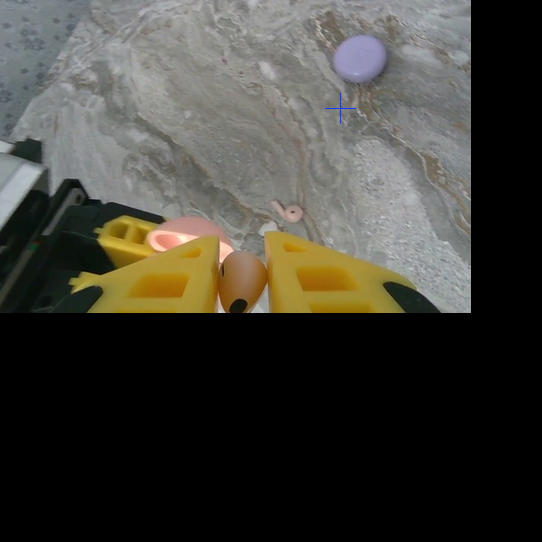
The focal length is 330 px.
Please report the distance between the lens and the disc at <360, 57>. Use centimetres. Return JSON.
{"value_cm": 31.8}
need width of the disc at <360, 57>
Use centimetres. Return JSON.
{"value_cm": 5.0}
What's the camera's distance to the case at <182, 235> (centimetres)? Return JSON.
{"value_cm": 17.7}
